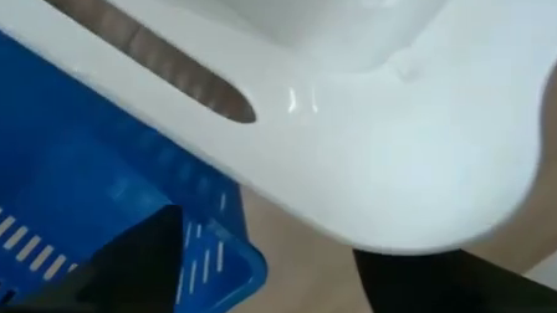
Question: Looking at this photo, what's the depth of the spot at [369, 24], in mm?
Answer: About 135 millimeters.

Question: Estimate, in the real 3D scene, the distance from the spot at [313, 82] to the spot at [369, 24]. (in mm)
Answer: ~26 millimeters

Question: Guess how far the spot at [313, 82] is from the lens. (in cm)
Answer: Looks like 13.5 centimeters.

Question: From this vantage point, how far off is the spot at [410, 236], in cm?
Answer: About 8.0 centimeters from the camera.

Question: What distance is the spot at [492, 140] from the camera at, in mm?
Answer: Maybe 90 millimeters.

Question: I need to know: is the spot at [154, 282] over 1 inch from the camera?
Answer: yes

